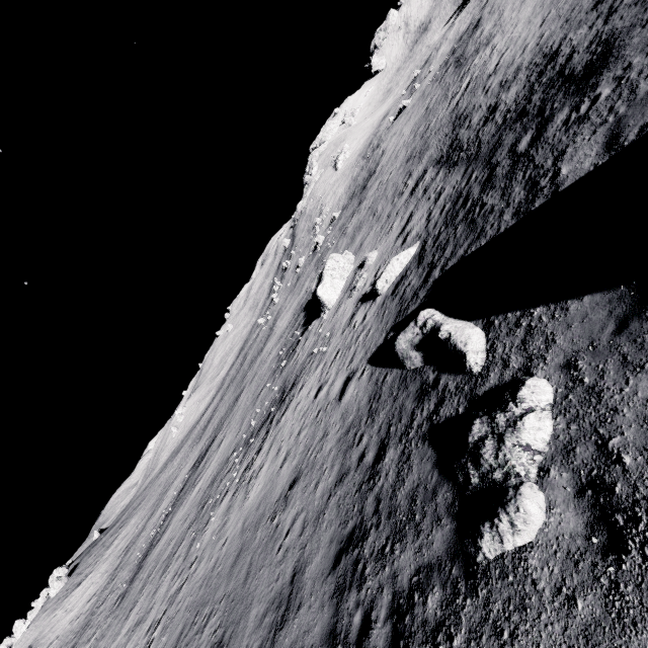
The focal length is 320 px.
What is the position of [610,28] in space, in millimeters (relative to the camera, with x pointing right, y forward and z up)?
(9718, 11008, 10027)

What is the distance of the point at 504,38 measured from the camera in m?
25.1

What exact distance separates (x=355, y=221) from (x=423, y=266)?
28.9 metres

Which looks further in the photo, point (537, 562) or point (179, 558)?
point (179, 558)

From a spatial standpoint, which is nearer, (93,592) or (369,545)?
(369,545)

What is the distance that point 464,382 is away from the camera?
759 centimetres

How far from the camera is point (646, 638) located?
316 centimetres

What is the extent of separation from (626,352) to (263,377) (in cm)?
3308

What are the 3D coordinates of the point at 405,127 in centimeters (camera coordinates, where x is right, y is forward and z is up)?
(1189, 4728, 2874)

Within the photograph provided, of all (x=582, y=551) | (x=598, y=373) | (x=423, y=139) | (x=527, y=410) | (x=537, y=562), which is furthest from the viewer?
(x=423, y=139)

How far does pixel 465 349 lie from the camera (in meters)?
7.87

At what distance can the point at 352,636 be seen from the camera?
21.3 ft

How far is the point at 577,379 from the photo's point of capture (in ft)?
16.9

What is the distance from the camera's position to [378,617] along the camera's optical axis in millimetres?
6191

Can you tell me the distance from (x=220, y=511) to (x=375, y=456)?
15.8 m

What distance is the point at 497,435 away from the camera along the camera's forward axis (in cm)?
566

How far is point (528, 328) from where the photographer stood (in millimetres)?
6715

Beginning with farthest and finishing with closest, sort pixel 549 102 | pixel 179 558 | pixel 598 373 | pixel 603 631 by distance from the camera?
pixel 179 558, pixel 549 102, pixel 598 373, pixel 603 631

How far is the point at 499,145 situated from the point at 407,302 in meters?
7.98

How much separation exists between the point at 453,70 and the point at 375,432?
44.6m

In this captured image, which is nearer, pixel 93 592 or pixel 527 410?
pixel 527 410

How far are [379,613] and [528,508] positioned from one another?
3.79m

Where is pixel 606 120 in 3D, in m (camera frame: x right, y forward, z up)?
(7.14, 8.18, 5.13)
